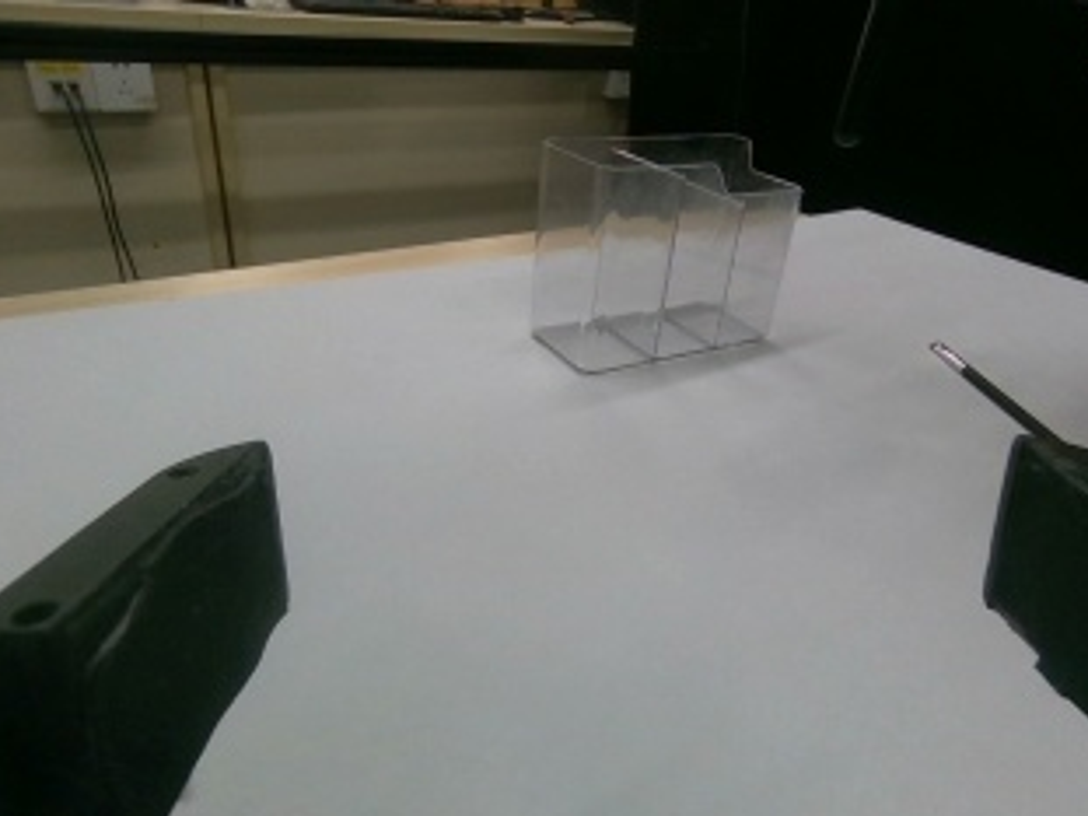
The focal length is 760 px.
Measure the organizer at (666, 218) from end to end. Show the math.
Real size ~ 13.0 cm
Opposite edges: (537, 253), (785, 253)
Size in the image = 785 - 537 = 248 px
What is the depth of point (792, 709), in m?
0.210
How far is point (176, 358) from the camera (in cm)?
35.4
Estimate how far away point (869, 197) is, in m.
1.141
